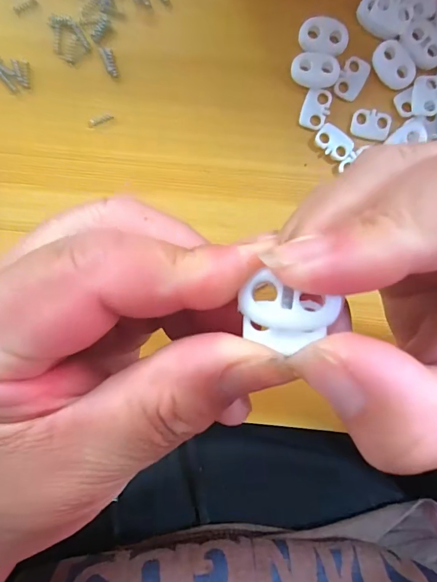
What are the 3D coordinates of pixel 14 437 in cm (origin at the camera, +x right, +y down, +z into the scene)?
(-4.6, 3.3, 8.9)

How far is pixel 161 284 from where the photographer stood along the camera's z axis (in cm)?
8.1

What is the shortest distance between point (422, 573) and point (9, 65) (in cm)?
30.0

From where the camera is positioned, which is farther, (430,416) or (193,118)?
(193,118)

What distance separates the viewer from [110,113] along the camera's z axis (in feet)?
0.640

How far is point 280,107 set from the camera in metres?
0.193

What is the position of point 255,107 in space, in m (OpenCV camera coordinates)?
(0.018, -0.090, 0.195)

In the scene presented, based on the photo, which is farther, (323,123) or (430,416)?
(323,123)

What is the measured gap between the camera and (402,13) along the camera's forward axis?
0.178 m

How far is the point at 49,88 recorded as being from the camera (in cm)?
19.5

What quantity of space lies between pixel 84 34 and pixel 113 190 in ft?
0.238

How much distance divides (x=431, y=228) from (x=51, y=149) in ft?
0.615

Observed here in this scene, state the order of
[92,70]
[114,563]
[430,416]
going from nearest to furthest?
[430,416]
[114,563]
[92,70]

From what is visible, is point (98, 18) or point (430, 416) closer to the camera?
point (430, 416)

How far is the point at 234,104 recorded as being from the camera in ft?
0.641

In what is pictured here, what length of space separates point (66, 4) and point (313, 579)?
0.282 metres

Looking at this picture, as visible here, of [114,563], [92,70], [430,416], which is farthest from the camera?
[92,70]

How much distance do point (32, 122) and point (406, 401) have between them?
0.676 ft

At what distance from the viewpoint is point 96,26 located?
188 mm

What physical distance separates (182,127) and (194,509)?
191 mm

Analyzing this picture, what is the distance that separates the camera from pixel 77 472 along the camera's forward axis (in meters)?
0.093

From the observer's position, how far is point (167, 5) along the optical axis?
0.614 feet

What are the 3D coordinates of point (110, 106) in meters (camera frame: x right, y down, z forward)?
(-0.053, -0.090, 0.195)
